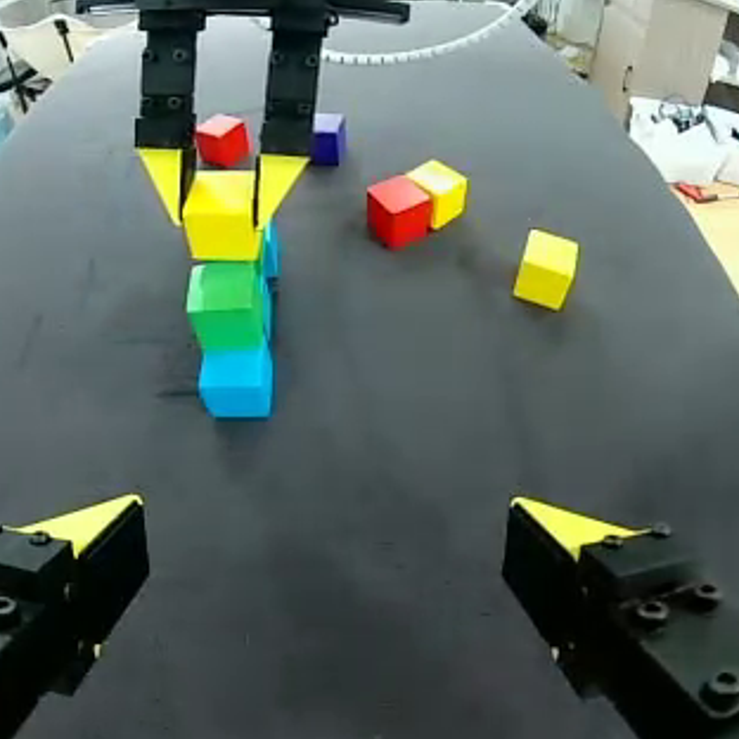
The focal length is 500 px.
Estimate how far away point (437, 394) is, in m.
0.249
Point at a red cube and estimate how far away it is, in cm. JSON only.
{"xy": [399, 211], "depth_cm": 29.6}
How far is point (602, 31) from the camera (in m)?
1.656
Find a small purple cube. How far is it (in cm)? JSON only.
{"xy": [330, 136], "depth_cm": 35.7}
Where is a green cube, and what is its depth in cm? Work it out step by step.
Position in the image: (223, 299)
Edges: (226, 261), (226, 349)
Span in the image = 349 − 261 = 88 px
True span ≈ 4.1 cm
Depth = focal length × true span ÷ span in the image = 500 × 4.1 ÷ 88 = 23.3 cm
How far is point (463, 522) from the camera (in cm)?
20.7
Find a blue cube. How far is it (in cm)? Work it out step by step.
Position in the image: (235, 377)
Edges: (200, 382), (271, 382)
Span in the image = 271 − 200 = 71 px
True span ≈ 3.4 cm
Depth = focal length × true span ÷ span in the image = 500 × 3.4 ÷ 71 = 23.9 cm
